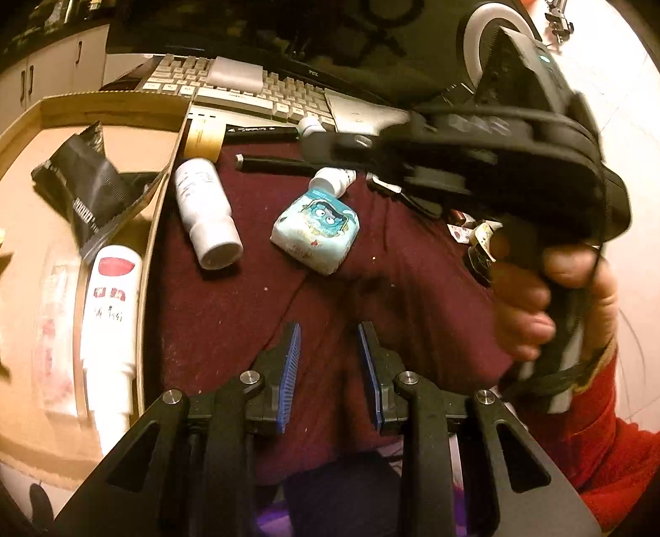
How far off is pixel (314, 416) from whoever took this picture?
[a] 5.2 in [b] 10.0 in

[a] 5.2 in

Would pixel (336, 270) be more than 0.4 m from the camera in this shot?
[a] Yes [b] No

[b] No

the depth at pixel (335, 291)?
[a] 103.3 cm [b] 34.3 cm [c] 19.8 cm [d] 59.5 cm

[c] 19.8 cm

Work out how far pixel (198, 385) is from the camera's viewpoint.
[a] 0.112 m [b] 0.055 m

[a] 0.112 m

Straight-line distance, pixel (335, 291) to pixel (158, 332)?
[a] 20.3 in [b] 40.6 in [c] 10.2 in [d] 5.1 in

[d] 5.1 in

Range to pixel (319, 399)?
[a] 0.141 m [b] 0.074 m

[a] 0.141 m

